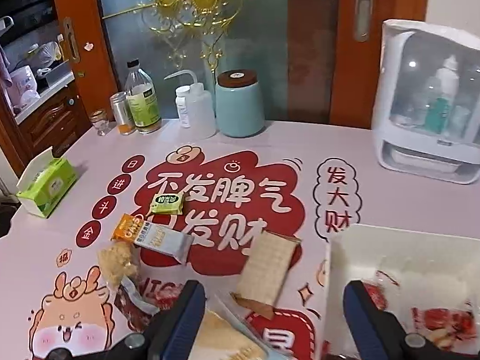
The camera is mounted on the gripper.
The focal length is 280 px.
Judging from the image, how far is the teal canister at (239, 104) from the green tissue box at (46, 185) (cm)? 44.5
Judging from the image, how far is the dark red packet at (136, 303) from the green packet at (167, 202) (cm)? 19.0
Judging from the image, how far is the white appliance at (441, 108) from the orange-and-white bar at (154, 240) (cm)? 53.2
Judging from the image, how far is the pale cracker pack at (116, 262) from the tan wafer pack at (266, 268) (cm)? 21.7
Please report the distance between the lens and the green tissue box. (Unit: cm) 43.7
